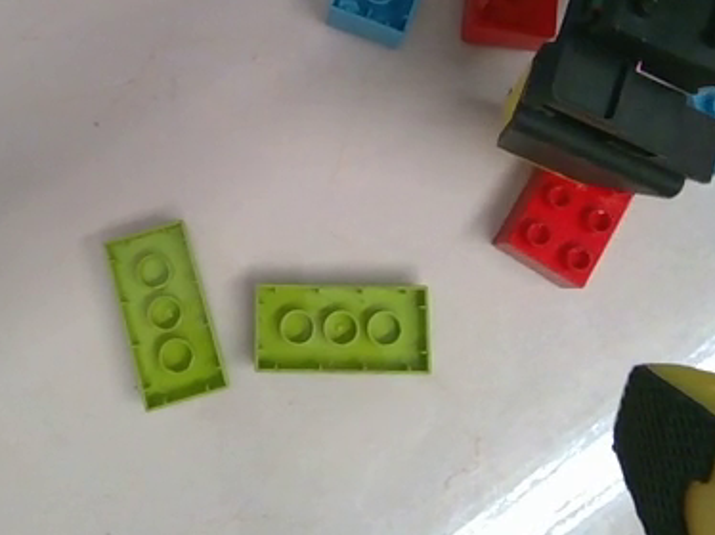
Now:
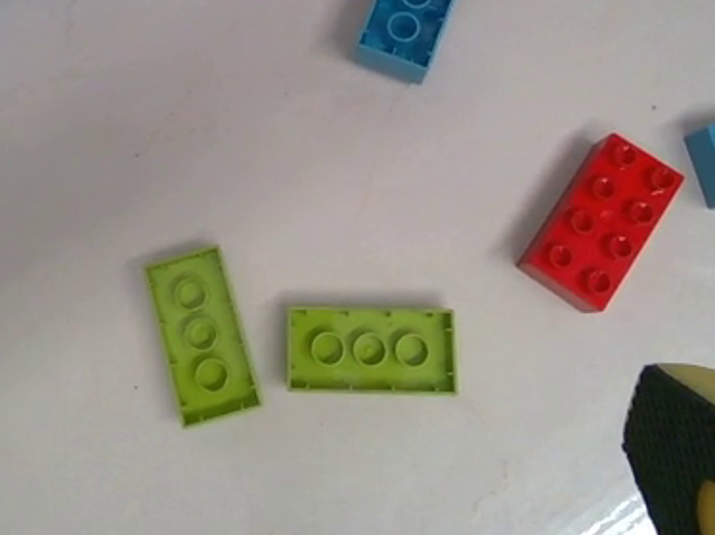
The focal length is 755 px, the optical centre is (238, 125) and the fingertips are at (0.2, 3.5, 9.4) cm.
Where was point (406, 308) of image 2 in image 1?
[378, 285]
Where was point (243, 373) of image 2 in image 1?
[209, 353]
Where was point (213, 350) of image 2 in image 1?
[177, 330]
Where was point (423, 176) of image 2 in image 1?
[398, 147]
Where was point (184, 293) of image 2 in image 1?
[147, 270]
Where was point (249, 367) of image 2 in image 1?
[215, 347]
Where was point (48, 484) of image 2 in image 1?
[7, 469]
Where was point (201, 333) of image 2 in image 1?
[165, 312]
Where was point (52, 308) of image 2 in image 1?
[8, 286]
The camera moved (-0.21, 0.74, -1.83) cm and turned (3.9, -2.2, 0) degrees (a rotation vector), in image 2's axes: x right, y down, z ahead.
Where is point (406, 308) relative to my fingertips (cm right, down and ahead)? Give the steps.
In image 1: (378, 285)
Lens distortion: small
With the camera's turn undone = (378, 285) rotated by (-3.9, 2.2, 0) degrees = (411, 341)
Parallax in y = 341 - 308 = 33 px
Pixels from centre = 341 - 125 = 216 px
Depth = (focal length * move down - pixels from centre * move ahead) / parallax = (755 * 0.74 - 216 * (-1.83)) / 33 = (558.7 - (-395.28)) / 33 = 953.98 / 33 = 28.9 cm
Right of the camera = (x - centre x) * depth / focal length = (406 - 238) * 28.9 / 755 = 6.4 cm
Down from the camera = (y - centre y) * depth / focal length = (308 - 125) * 28.9 / 755 = 7.0 cm
From the fingertips = (right, down, depth) - fingertips = (6.4, 7.0, 28.9) - (0.2, 3.5, 9.4) = (6.2, 3.5, 19.5) cm
Would the fingertips close on that exact spot? no
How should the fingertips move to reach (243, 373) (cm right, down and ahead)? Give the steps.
In image 1: (209, 353)
Lens distortion: small
With the camera's turn undone = (209, 353) rotated by (-3.9, 2.2, 0) degrees = (238, 410)
Parallax in y = 410 - 373 = 37 px
Pixels from centre = 410 - 125 = 285 px
Depth = (focal length * move down - pixels from centre * move ahead) / parallax = (755 * 0.74 - 285 * (-1.83)) / 37 = (558.7 - (-521.55)) / 37 = 1080.25 / 37 = 29.2 cm
Right of the camera = (x - centre x) * depth / focal length = (243 - 238) * 29.2 / 755 = 0.2 cm
Down from the camera = (y - centre y) * depth / focal length = (373 - 125) * 29.2 / 755 = 9.6 cm
From the fingertips = (right, down, depth) - fingertips = (0.2, 9.6, 29.2) - (0.2, 3.5, 9.4) = (0.0, 6.1, 19.8) cm
Would the fingertips close on that exact spot? no
